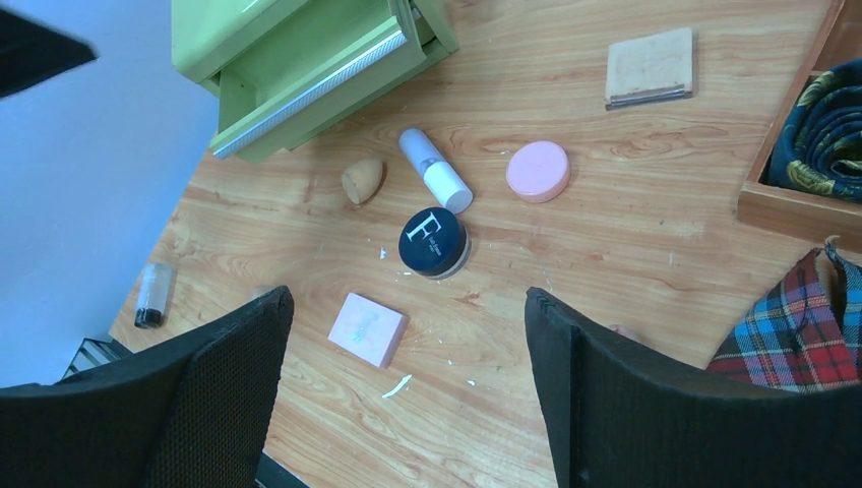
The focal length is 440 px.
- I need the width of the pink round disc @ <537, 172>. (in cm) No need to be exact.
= 5
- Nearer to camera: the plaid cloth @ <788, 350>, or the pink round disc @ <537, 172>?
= plaid cloth
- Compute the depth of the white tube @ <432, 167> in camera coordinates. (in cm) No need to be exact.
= 42
